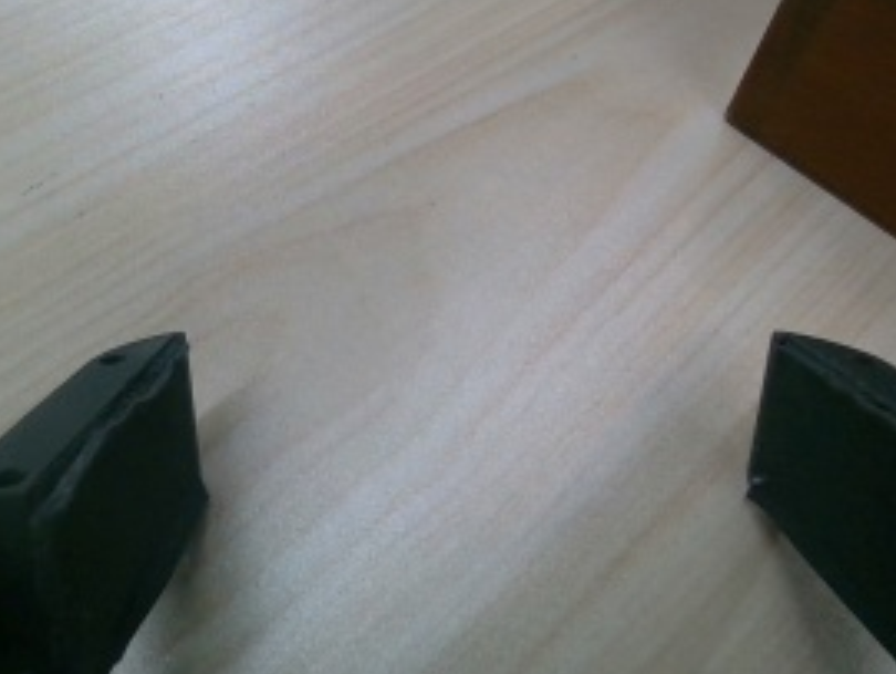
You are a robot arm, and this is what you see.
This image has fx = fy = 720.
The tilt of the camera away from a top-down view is 28°.
